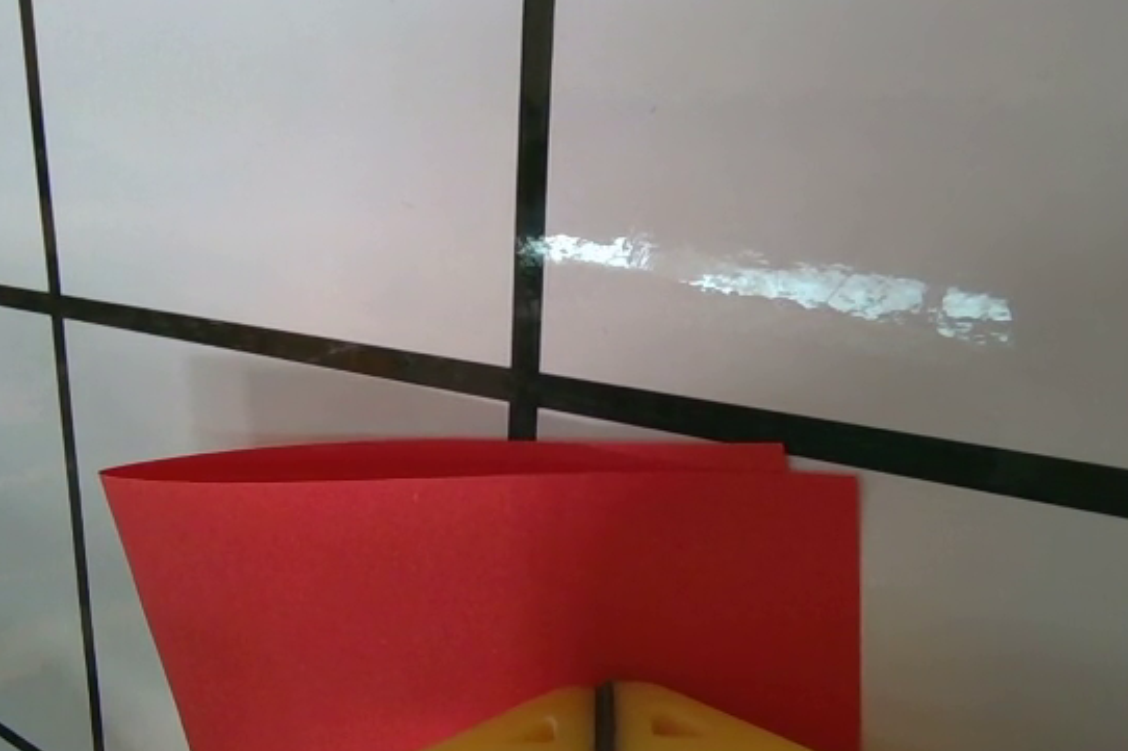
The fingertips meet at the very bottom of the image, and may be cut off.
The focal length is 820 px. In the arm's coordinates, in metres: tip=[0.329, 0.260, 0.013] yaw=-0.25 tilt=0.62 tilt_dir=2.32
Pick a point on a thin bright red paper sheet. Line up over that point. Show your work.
Thin bright red paper sheet: at (354, 602)
Going straight down, the gripper lands at: (618, 722)
Error right in the image ≈ -0.035 m
Error up in the image ≈ 0.011 m
Image right, in the arm's axes = (cos(yaw), sin(yaw)) = (cos(-0.25), sin(-0.25)) = (0.969, -0.247)
Image up, in the arm's axes = (-sin(yaw), cos(yaw)) = (0.247, 0.969)
Move = error right · image right + error up · image up = -0.035 · (0.969, -0.247) + 0.011 · (0.247, 0.969) = (-0.031, 0.019) m
New position = tip + move = (0.329, 0.260) + (-0.031, 0.019) = (0.298, 0.279) m
Length of the move = √((-0.031)² + 0.019²) = 0.036 m
Lined up already (within 0.02 m)? 0.036 ≥ 0.02, so no
